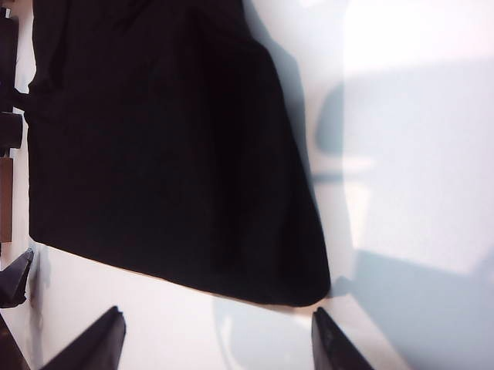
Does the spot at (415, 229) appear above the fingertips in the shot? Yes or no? Yes.
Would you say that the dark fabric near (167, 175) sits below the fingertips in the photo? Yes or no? No.
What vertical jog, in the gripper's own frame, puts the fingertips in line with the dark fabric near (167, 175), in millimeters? It's 28 millimetres down.
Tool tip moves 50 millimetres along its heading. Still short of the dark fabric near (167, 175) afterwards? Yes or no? yes
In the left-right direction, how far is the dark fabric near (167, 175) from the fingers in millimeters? That's 46 millimetres to the left.
